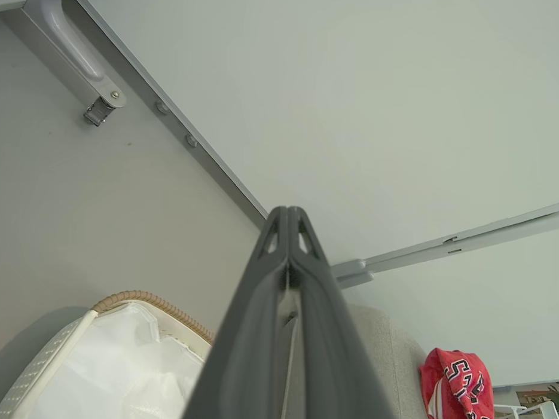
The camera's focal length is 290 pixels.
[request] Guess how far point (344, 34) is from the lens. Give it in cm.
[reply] 54.8 centimetres.
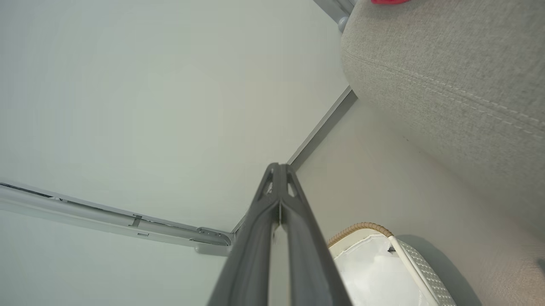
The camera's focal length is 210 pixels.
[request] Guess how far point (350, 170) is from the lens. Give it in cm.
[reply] 69.4 centimetres.
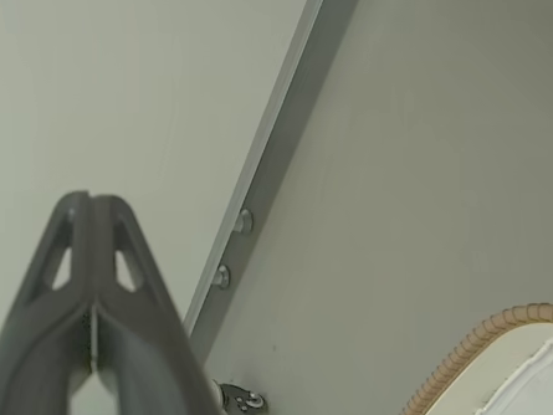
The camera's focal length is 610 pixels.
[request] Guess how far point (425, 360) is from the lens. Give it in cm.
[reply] 68.5 centimetres.
